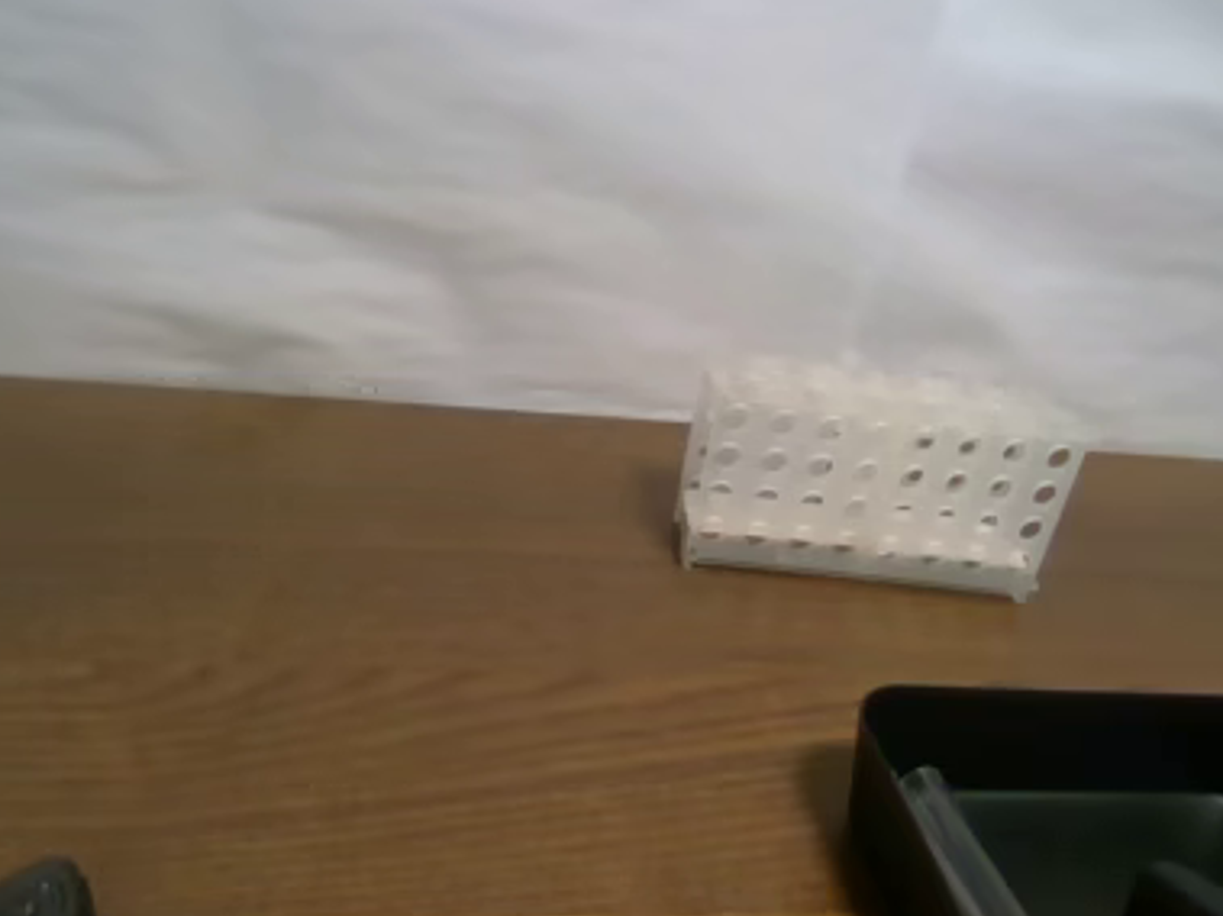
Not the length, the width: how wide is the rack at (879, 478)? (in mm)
98 millimetres
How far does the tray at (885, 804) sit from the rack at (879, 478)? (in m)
0.198 metres
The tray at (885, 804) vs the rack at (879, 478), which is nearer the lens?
the tray
